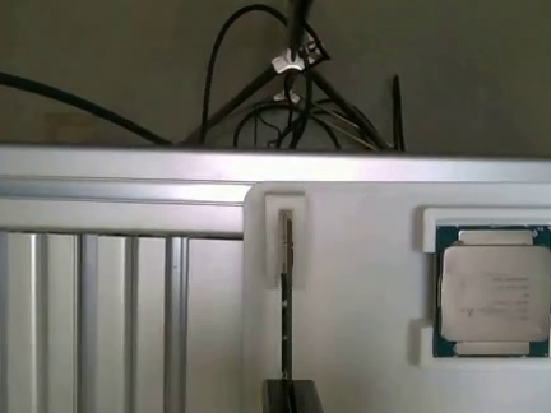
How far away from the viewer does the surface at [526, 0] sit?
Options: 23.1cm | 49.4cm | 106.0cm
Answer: 106.0cm
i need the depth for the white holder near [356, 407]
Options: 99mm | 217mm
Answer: 217mm
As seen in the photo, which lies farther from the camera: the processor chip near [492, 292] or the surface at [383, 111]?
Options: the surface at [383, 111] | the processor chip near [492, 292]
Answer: the surface at [383, 111]
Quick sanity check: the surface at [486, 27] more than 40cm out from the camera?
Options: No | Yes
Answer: Yes
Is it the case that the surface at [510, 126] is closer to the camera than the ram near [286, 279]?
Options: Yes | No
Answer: No
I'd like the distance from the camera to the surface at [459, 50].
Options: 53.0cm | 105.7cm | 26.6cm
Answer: 105.7cm
